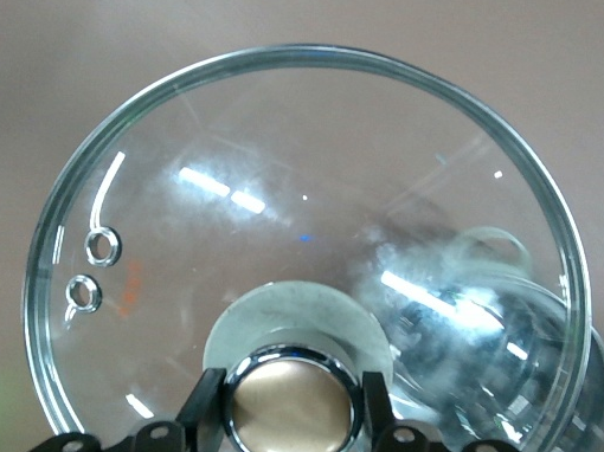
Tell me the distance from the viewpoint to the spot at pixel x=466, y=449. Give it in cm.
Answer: 10.7 centimeters
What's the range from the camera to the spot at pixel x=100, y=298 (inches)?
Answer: 8.6 inches
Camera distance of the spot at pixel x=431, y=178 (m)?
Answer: 0.457 meters
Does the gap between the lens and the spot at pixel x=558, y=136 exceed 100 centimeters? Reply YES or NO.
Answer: NO
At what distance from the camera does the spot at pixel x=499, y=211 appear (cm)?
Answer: 46.0 centimeters
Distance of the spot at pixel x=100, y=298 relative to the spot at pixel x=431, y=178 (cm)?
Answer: 33.8 centimeters
